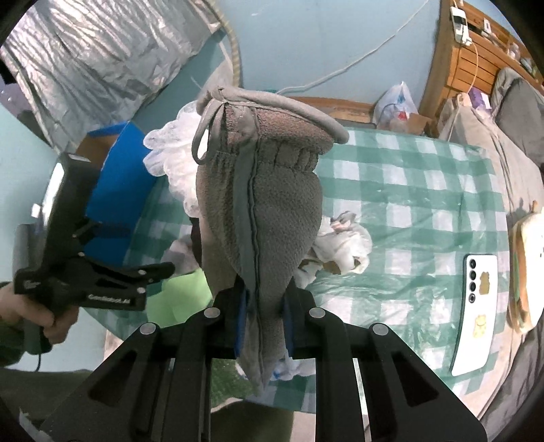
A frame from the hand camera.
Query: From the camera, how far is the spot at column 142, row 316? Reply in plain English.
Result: The camera is 25.1 centimetres from the spot at column 142, row 316.
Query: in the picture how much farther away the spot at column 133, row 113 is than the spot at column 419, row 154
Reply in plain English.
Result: 25.8 centimetres farther.
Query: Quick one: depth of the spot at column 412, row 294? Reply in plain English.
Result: 18.1 centimetres from the camera.
